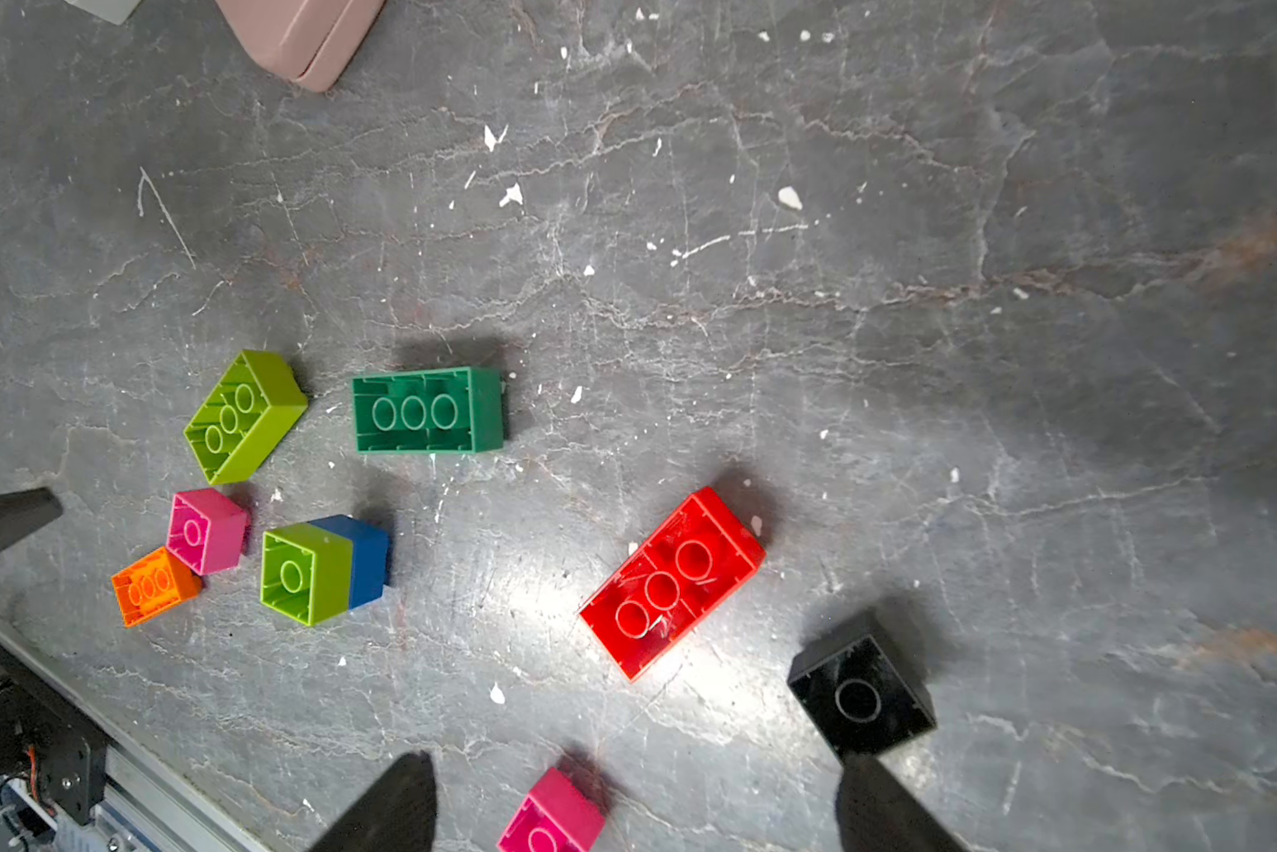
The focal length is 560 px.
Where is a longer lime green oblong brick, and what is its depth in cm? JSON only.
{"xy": [253, 408], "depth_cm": 27.3}
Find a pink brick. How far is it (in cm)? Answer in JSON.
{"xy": [208, 521], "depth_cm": 29.1}
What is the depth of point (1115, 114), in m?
0.16
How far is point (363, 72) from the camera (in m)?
0.25
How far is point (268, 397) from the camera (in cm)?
26.6
